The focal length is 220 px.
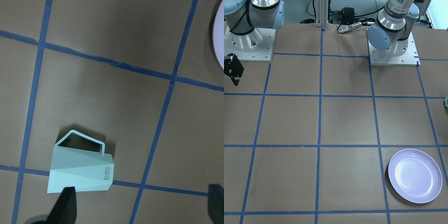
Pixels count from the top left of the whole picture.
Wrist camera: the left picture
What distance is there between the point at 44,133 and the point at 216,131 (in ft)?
1.14

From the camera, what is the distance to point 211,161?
18.25 inches

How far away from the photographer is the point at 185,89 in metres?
0.41

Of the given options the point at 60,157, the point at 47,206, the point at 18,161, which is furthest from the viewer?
the point at 47,206

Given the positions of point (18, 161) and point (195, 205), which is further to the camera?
point (195, 205)

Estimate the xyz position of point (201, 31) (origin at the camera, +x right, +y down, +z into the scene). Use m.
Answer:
(0.164, -0.148, 0.388)

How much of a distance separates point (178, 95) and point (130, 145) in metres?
0.14

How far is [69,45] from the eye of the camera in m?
0.37

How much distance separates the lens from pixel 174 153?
0.45 m

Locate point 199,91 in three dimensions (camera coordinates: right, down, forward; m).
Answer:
(0.172, -0.041, 0.418)

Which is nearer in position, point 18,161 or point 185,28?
point 185,28

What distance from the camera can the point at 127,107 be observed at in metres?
0.41

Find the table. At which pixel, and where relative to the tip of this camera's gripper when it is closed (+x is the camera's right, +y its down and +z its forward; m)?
(114, 93), offset (-0.017, -0.092, 0.241)

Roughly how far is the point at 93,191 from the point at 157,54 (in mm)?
300

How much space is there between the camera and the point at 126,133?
424mm

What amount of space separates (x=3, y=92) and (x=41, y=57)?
0.09m

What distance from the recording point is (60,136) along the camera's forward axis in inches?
16.08

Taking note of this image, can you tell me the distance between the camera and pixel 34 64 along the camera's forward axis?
372mm
